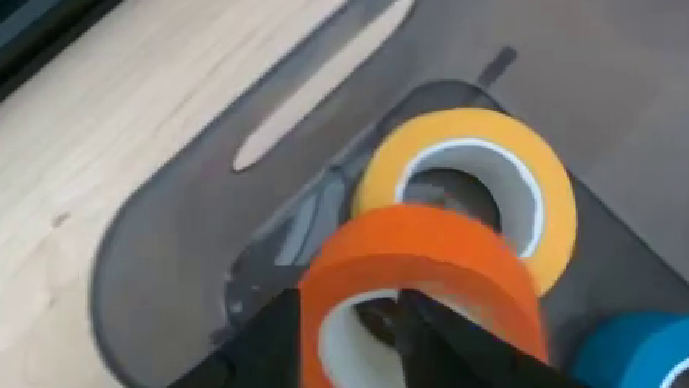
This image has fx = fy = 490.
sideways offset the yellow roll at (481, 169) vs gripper 4.3 cm right
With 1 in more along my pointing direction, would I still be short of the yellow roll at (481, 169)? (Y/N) Y
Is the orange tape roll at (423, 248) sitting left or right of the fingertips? Right
